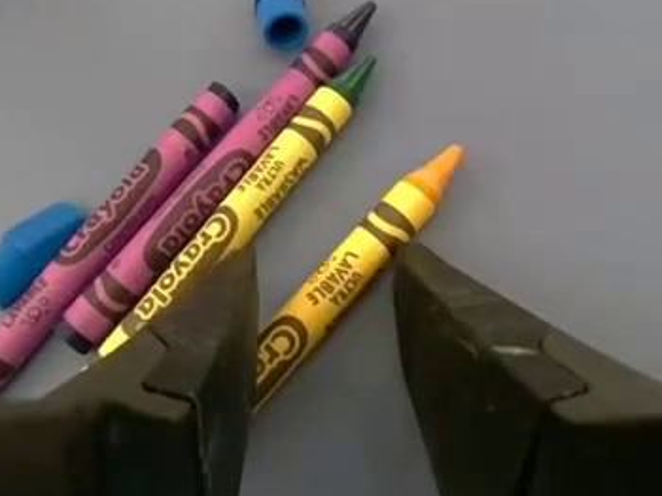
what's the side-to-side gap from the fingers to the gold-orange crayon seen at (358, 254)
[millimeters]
It's 4 millimeters right.
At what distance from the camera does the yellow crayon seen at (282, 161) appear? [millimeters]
Its depth is about 118 millimeters.
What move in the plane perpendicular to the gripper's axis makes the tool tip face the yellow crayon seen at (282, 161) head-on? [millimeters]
That's 9 millimeters left and 17 millimeters up.
